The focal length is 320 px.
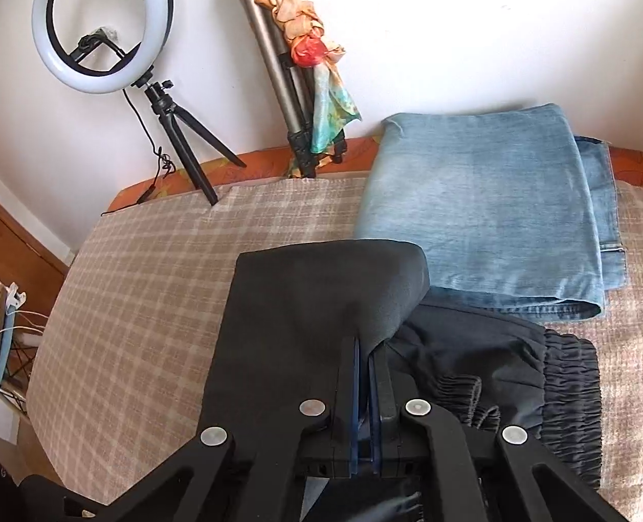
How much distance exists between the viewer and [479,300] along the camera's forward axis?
0.719ft

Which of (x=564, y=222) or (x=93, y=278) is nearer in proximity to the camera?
(x=564, y=222)

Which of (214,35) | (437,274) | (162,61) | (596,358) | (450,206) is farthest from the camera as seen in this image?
(162,61)

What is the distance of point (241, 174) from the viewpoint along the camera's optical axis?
0.480 meters

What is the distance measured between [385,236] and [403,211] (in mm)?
32

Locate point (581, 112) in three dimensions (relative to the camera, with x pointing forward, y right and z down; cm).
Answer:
(26.2, 32.1, -19.3)

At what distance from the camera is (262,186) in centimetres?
43.0

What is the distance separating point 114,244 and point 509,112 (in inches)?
27.54

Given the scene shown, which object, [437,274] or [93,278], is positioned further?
[93,278]

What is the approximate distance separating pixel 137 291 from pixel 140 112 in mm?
336

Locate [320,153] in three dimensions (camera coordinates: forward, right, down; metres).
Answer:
(0.388, -0.003, -0.137)

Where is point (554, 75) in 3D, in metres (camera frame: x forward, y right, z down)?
(0.244, 0.264, -0.221)

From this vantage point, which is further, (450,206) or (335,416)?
(450,206)

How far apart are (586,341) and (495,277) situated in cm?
9.1

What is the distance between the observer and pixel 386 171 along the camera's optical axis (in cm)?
32.7

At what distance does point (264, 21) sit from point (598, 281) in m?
0.382

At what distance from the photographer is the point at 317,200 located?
378 millimetres

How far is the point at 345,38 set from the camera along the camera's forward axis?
0.993 ft

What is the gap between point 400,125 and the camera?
361 millimetres

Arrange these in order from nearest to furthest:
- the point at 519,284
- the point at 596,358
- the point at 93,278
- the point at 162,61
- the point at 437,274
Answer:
the point at 596,358 < the point at 519,284 < the point at 437,274 < the point at 162,61 < the point at 93,278

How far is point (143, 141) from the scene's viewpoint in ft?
1.793

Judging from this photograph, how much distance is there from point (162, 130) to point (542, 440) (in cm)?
68.5

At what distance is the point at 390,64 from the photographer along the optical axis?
0.318m
